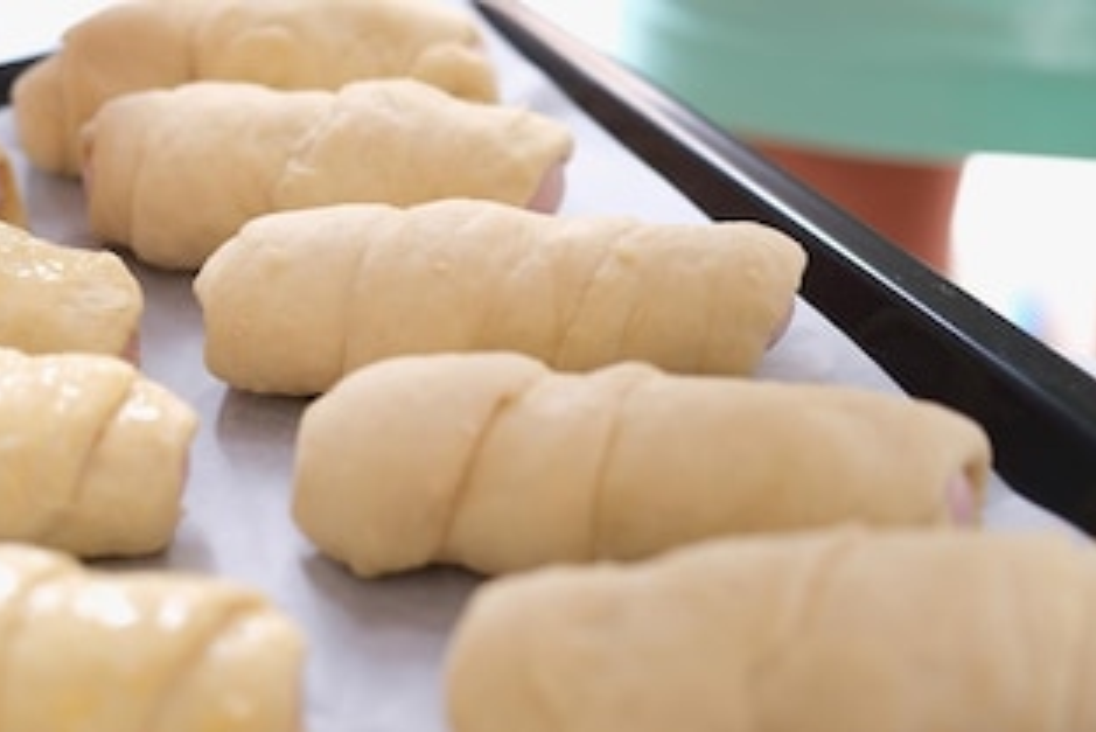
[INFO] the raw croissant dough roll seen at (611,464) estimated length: 11cm
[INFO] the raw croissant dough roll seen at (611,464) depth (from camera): 50cm
